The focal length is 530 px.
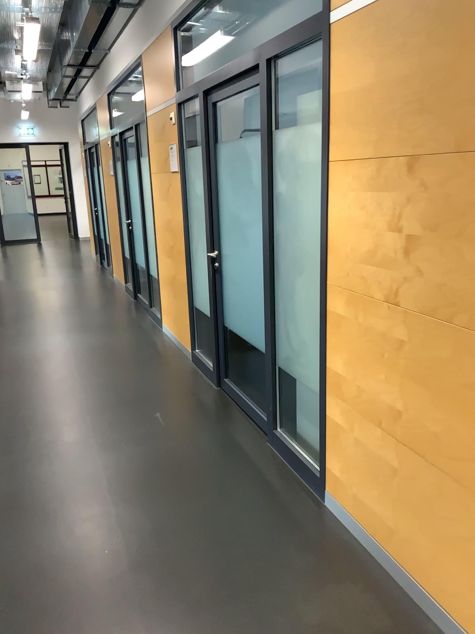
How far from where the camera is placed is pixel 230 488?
2.65m

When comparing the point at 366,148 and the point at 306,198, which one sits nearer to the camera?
the point at 366,148

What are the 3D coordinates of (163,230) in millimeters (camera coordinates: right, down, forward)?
(-649, -707, 4668)

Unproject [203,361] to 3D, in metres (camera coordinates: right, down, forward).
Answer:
(-0.26, 0.39, 4.00)

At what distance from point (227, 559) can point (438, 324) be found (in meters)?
1.28

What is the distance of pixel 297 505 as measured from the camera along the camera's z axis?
8.15 ft

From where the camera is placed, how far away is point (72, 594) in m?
2.01

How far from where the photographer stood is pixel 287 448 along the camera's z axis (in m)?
2.90

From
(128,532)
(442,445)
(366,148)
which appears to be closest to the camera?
(442,445)

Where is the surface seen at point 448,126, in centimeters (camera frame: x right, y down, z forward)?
(61, -53, 151)

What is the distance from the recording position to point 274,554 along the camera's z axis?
217 centimetres

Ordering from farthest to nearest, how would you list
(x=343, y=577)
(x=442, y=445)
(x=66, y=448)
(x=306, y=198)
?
(x=66, y=448) > (x=306, y=198) > (x=343, y=577) > (x=442, y=445)

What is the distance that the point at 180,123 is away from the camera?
4.07 meters

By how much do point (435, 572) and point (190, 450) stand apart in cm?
155

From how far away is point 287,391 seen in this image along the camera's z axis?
113 inches

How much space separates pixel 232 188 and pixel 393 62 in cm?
289

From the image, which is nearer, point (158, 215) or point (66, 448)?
point (66, 448)

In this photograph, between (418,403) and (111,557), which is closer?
(418,403)

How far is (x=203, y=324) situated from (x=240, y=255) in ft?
2.67

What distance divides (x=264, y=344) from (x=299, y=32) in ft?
5.27

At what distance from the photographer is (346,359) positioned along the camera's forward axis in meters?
2.19

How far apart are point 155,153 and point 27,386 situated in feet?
7.24

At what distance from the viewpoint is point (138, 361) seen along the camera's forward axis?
4.43 metres
